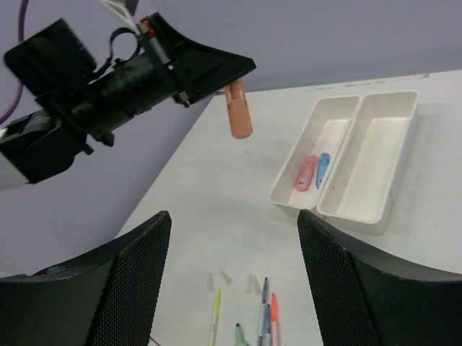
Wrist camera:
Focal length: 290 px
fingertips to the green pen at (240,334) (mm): 382
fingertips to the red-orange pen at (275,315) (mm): 360
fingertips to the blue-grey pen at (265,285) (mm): 373
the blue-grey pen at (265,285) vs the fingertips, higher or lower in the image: lower
